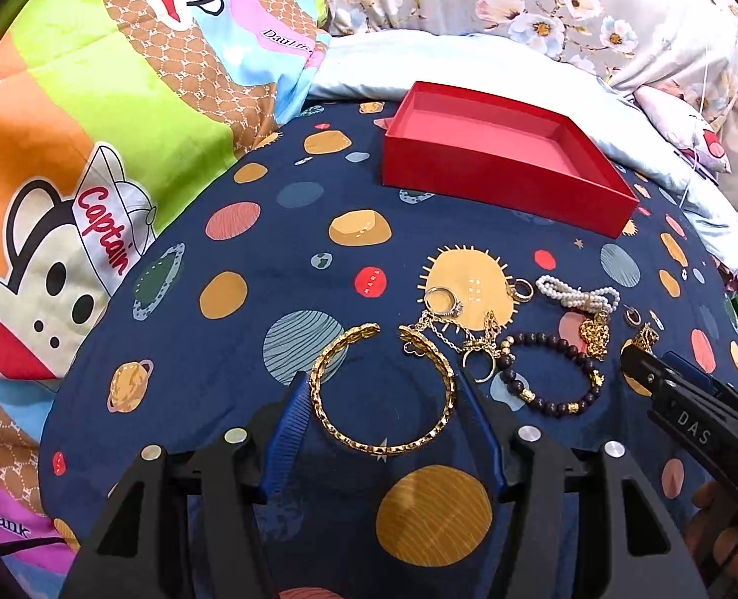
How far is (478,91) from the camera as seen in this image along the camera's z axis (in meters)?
0.34

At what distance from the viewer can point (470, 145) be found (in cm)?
31.8

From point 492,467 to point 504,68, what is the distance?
931 mm

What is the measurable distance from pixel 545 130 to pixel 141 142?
0.51 metres

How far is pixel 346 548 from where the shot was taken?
104mm

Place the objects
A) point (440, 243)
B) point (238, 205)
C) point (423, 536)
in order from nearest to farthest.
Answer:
point (423, 536), point (440, 243), point (238, 205)

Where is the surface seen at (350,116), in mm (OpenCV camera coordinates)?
(-28, -253, 372)

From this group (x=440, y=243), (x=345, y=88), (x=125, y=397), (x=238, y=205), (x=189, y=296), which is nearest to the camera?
(x=125, y=397)

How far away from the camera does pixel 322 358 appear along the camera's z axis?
13.2 cm

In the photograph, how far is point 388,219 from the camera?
0.759 ft

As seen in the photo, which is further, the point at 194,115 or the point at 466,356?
the point at 194,115

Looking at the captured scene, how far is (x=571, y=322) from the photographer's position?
177 mm

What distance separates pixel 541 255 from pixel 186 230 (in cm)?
29.6

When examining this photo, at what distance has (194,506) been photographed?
4.21 inches

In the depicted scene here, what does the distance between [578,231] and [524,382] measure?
16.7cm

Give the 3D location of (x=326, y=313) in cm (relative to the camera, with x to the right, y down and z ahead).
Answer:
(-2.5, 0.8, 17.9)

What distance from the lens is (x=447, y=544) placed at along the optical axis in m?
0.10

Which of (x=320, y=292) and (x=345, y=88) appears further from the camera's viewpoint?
(x=345, y=88)

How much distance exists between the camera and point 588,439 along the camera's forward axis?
0.421 feet

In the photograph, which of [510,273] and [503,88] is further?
[503,88]

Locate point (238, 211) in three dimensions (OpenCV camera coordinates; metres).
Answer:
(-0.113, -0.076, 0.240)

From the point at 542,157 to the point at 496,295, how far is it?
261 millimetres

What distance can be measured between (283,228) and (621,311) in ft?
0.90
